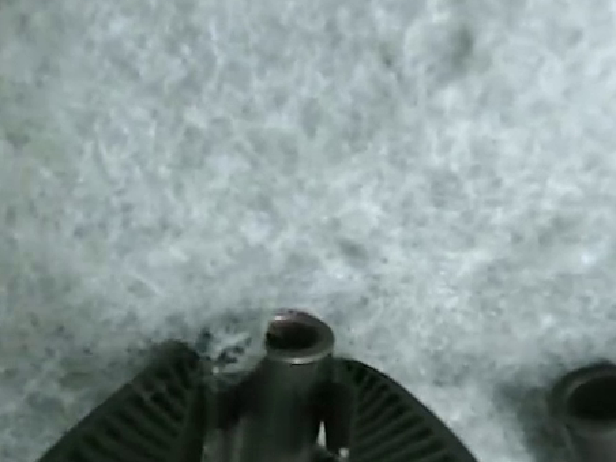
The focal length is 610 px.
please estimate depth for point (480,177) 9 centimeters
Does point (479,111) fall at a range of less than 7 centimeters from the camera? no
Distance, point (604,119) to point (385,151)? 3 centimeters
